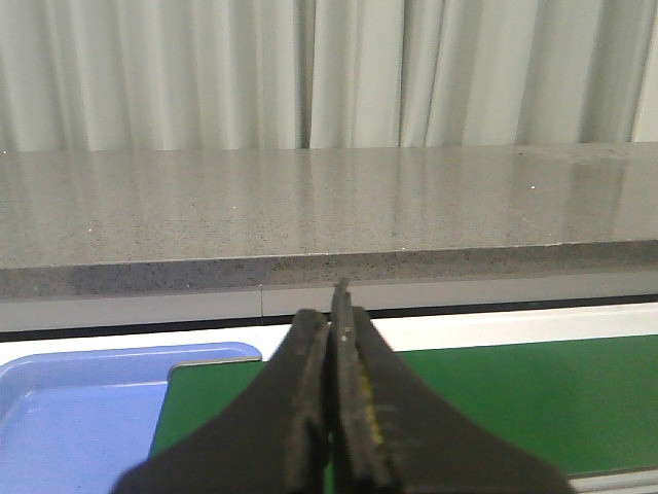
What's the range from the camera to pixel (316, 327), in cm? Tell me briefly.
Pixel (316, 327) lies at roughly 10.2 cm from the camera.
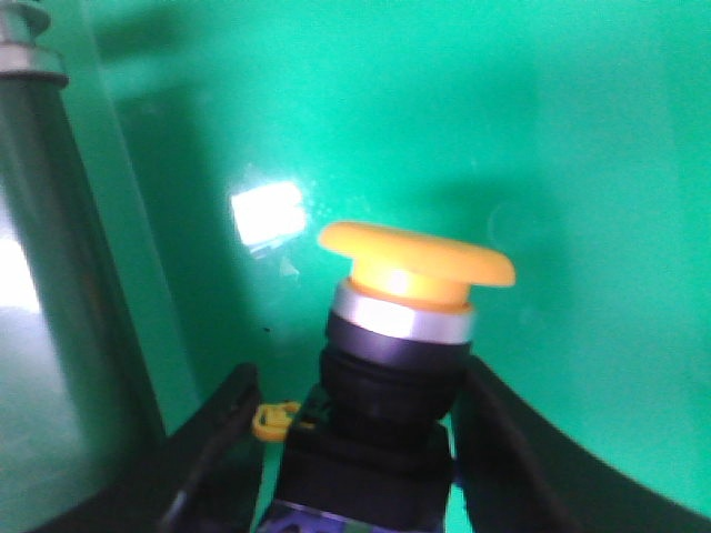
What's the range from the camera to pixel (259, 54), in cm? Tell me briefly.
Pixel (259, 54) lies at roughly 15.8 cm from the camera.
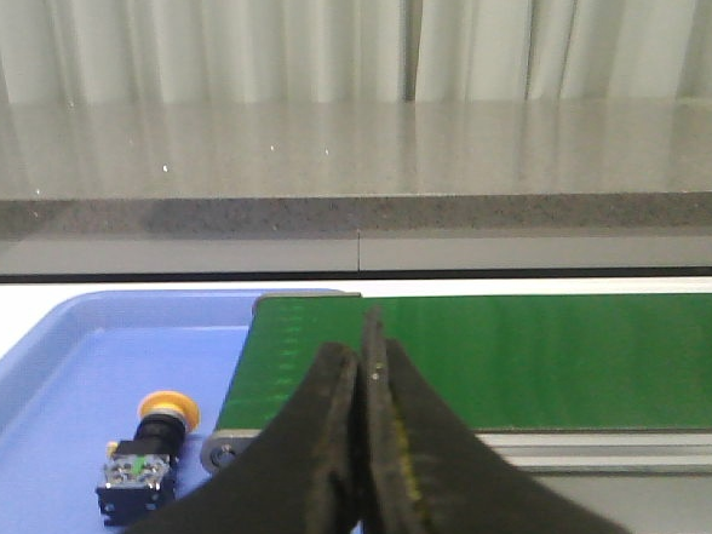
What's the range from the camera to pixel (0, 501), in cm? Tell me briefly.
Pixel (0, 501) lies at roughly 34.3 cm from the camera.
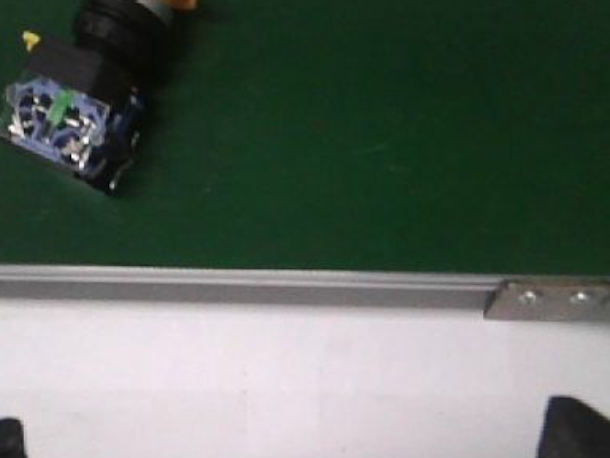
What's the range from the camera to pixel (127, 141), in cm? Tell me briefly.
Pixel (127, 141) lies at roughly 26.5 cm from the camera.
